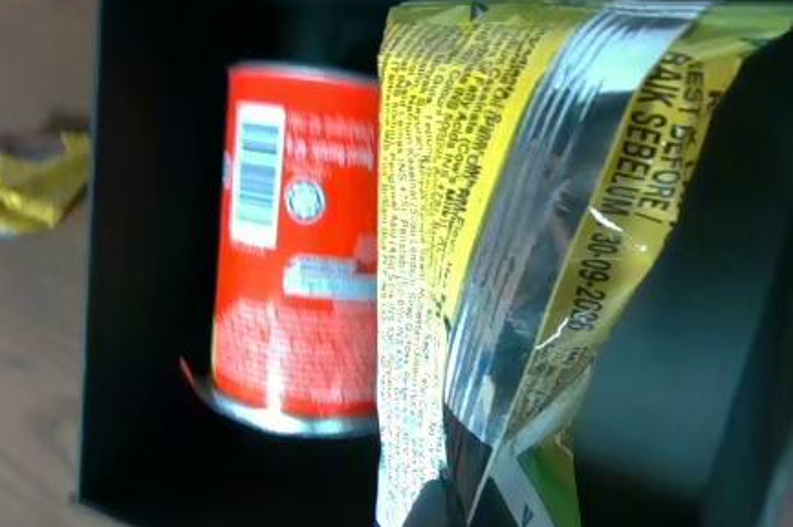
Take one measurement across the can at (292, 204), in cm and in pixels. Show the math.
True size ≈ 10.3 cm
Edges: (291, 434), (293, 66)
Apparent size = √((293 − 291)² + (434 − 66)²) = 368 px
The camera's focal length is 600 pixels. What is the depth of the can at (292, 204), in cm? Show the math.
Distance = focal length × true size ÷ apparent size = 600 × 10.3 ÷ 368 = 16.8 cm
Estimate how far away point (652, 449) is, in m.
0.203
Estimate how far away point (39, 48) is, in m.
0.273
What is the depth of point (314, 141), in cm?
15.9
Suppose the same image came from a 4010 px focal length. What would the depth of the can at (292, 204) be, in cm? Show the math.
Distance = focal length × true size ÷ apparent size = 4010 × 10.3 ÷ 368 = 112.2 cm
